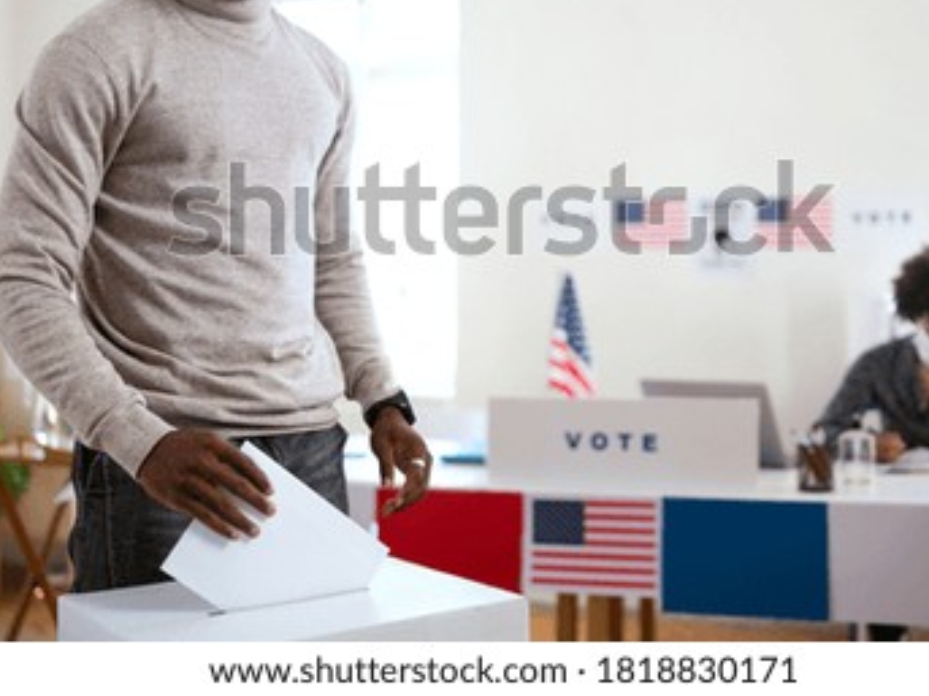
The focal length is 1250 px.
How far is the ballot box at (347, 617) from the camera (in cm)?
97.6
